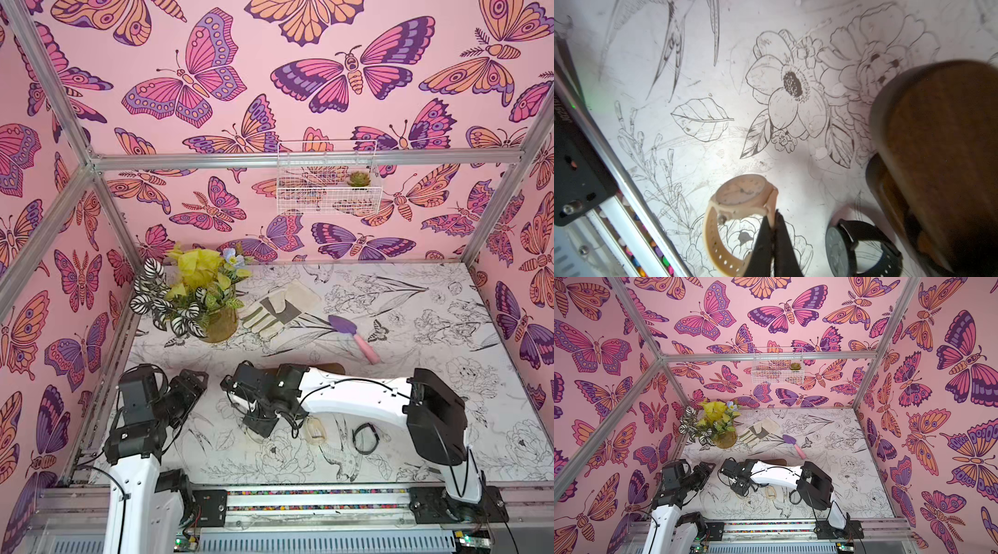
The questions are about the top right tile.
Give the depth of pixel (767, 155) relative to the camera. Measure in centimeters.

15.3cm

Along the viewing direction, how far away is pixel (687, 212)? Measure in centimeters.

16.3cm

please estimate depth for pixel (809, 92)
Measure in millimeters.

145mm

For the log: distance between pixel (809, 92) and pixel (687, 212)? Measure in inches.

6.6in

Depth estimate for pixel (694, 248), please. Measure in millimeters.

168mm

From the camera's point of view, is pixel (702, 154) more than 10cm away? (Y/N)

Y

